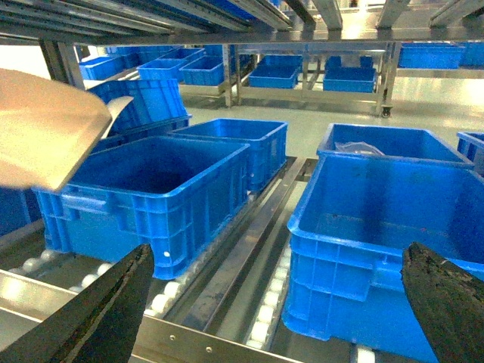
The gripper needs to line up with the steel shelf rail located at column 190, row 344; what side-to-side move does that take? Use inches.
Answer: Estimate: 3.6 inches left.
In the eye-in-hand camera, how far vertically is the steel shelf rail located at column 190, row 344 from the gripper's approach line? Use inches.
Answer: It's 13.0 inches down.
